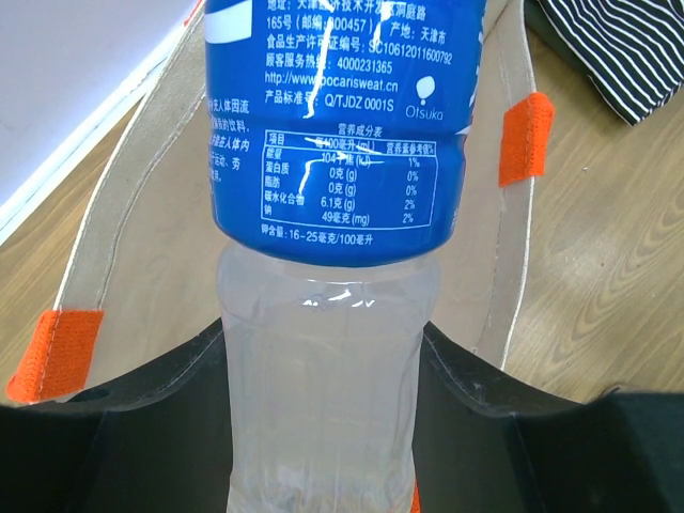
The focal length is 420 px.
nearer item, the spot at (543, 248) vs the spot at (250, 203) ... the spot at (250, 203)
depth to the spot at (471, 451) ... 6 centimetres
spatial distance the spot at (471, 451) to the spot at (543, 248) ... 40 centimetres
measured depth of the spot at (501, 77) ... 20 centimetres
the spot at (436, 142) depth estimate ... 8 centimetres
